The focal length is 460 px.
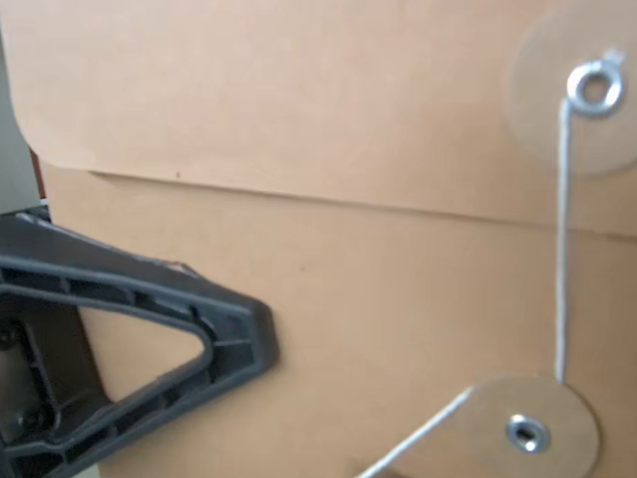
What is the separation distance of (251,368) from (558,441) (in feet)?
0.20

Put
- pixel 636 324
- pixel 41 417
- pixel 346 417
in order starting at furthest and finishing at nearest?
pixel 41 417
pixel 346 417
pixel 636 324

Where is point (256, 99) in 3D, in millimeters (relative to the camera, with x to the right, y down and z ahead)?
(-11, -23, 85)

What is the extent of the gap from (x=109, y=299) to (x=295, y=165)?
0.05 meters

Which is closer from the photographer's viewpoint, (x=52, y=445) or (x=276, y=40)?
(x=276, y=40)

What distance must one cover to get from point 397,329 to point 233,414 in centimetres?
5.0

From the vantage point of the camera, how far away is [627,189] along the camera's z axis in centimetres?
6.4

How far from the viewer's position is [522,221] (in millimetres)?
72

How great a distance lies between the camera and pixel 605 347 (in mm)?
72

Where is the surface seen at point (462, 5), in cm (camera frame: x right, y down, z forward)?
(2.1, -3.1, 6.7)

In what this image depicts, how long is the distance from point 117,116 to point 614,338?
0.10 meters

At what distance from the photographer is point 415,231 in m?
0.08

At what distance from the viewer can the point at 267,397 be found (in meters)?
0.11

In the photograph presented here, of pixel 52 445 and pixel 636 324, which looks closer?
pixel 636 324

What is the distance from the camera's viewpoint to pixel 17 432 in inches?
4.65

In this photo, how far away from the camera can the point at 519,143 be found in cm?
6.8

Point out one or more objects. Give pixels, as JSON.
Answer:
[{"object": "thin white string", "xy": [562, 237]}]

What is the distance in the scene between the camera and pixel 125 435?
0.11 m
